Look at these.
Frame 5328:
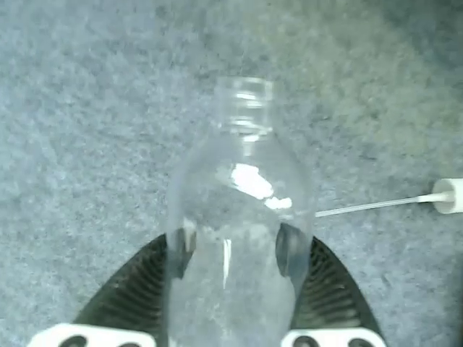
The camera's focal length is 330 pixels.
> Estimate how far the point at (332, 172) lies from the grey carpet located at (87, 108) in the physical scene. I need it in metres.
0.171
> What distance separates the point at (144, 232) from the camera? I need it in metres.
0.226
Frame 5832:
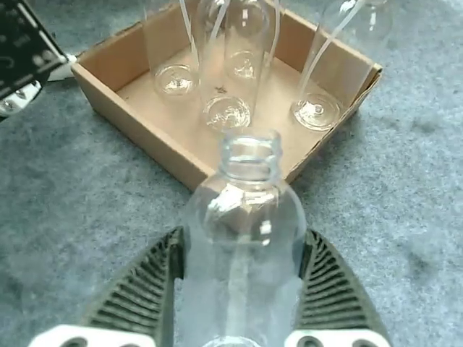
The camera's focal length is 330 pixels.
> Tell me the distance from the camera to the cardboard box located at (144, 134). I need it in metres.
0.202
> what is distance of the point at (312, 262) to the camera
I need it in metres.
0.106
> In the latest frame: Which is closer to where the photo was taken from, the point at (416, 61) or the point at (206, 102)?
point at (206, 102)
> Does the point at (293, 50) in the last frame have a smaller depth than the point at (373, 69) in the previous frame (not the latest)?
no
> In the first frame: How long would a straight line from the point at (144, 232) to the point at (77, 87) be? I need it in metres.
0.107
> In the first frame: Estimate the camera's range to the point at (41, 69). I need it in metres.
0.217
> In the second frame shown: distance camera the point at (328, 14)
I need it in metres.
0.193
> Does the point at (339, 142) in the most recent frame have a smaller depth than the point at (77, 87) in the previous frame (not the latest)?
no
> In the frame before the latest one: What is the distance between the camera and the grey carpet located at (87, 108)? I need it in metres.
0.219
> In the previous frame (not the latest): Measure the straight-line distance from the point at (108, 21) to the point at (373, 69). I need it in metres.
0.178
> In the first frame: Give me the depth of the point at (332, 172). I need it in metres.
0.224
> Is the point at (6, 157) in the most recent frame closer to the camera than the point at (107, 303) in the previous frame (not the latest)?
no
